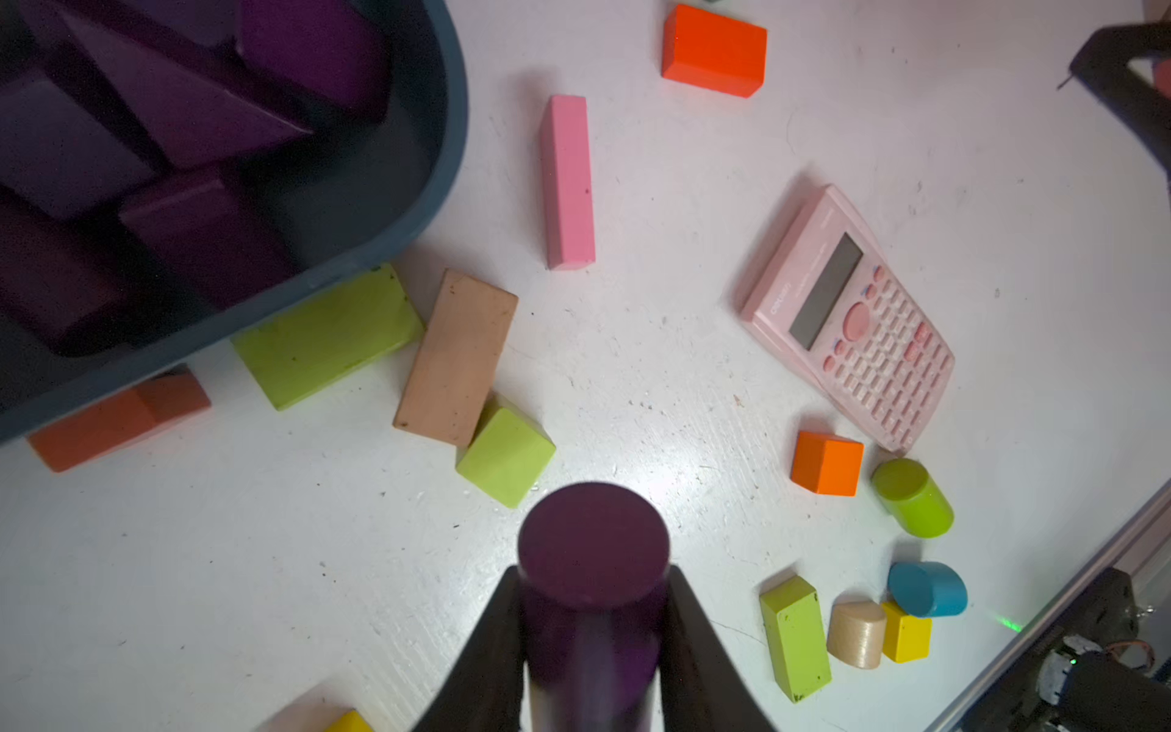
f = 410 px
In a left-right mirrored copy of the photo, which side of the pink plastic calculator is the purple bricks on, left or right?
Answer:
Right
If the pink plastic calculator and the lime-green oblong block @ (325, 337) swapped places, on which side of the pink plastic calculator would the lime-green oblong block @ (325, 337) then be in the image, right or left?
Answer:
Right
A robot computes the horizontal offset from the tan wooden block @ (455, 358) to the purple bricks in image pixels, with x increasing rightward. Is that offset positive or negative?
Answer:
Negative
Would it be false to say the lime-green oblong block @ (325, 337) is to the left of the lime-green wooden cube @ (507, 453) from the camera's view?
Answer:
No
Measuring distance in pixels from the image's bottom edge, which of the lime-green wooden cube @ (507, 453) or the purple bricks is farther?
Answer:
The purple bricks
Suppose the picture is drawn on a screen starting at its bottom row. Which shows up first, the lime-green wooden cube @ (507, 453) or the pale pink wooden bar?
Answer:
The lime-green wooden cube
